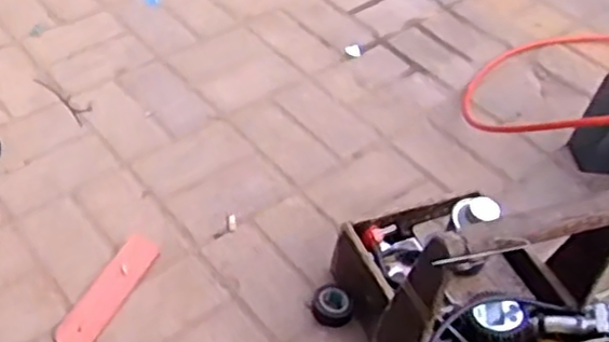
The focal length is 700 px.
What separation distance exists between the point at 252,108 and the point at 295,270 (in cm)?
31.7

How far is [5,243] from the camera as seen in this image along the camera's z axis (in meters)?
0.962

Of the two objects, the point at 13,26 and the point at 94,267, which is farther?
the point at 13,26

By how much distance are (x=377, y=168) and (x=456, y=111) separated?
0.595 ft

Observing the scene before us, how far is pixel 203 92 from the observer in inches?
47.73

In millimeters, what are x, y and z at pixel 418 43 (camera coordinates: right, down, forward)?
(214, -245, 1374)

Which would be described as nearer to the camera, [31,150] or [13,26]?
[31,150]

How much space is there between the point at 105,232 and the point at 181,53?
0.413 metres

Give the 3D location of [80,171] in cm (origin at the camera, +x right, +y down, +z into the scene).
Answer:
(-35.1, 0.0, 106.1)

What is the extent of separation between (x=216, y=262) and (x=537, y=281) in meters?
0.418

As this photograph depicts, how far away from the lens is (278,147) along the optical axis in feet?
3.750

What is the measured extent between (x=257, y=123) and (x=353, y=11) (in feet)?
1.234

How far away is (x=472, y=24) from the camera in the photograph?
1430 millimetres

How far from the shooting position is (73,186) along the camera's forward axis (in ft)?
3.413

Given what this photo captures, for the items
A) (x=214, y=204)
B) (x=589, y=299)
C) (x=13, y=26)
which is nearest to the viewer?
(x=589, y=299)

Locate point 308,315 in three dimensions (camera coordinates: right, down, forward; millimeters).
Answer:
(3, 196, 963)

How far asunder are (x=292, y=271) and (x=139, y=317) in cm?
22.6

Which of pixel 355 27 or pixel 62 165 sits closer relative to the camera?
pixel 62 165

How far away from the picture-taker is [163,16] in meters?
1.326

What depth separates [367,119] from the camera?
3.977ft

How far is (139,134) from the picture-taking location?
1.121 meters

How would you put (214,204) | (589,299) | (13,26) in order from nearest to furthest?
(589,299), (214,204), (13,26)

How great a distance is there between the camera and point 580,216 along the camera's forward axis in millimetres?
765
